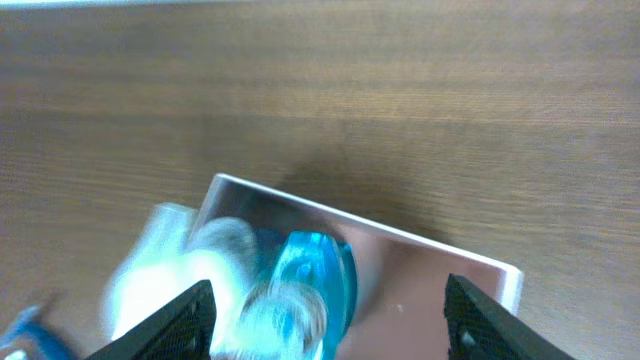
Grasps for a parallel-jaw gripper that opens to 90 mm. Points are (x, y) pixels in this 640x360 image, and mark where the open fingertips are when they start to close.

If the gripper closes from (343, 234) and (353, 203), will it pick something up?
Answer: Yes

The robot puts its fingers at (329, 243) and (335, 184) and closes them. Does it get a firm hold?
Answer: Yes

